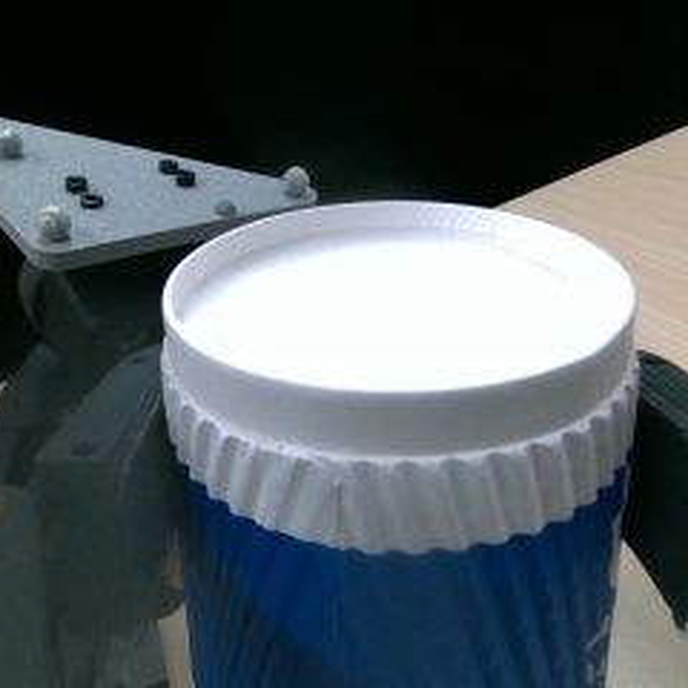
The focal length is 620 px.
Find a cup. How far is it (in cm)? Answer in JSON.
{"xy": [402, 371], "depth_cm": 6.2}
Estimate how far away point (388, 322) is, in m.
0.072
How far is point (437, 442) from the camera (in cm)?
6.0
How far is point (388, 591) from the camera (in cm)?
6.3
